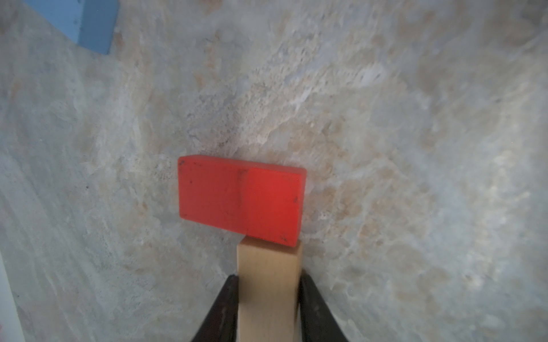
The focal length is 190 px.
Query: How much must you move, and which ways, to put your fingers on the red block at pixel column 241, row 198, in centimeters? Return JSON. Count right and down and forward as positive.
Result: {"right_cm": -1.3, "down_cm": -4.1, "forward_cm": 0.8}
